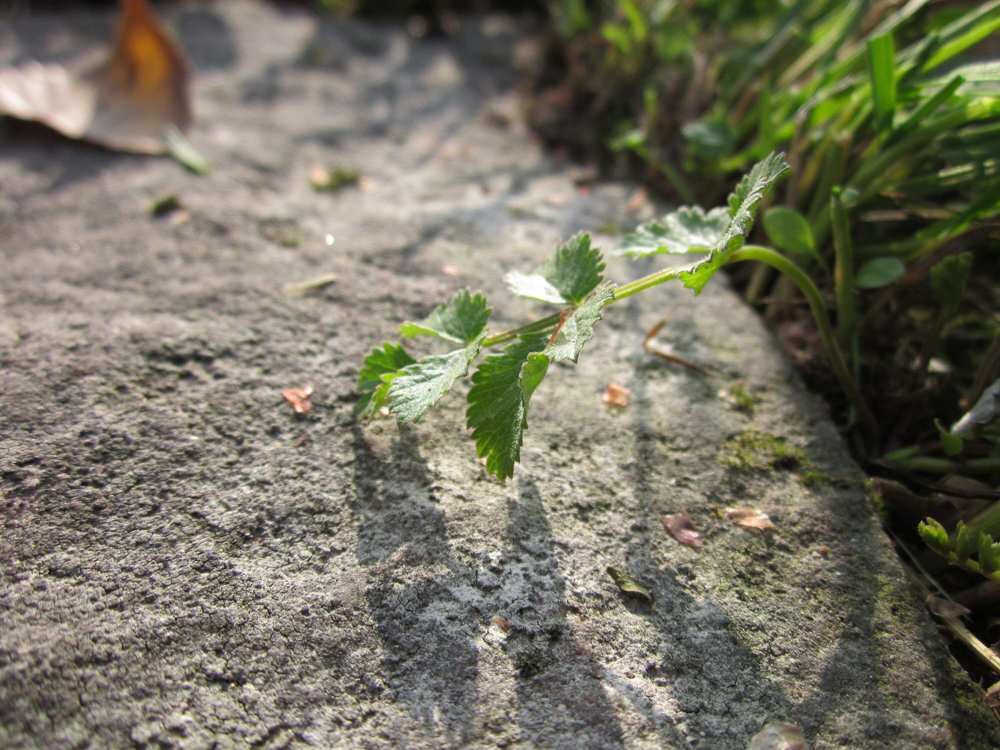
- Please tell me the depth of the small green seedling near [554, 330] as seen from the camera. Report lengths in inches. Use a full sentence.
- The estimated depth of the small green seedling near [554, 330] from the camera is 4.3 inches.
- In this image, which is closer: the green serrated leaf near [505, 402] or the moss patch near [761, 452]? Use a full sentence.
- Of the moss patch near [761, 452] and the green serrated leaf near [505, 402], the one nearer the lens is the green serrated leaf.
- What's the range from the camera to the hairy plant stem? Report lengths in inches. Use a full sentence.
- Relative to the camera, the hairy plant stem sits at a depth of 4.5 inches.
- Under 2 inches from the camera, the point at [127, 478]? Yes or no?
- no
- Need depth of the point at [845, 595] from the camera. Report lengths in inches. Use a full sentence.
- The range from the camera to the point at [845, 595] is 4.4 inches.
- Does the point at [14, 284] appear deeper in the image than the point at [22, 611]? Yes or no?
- yes
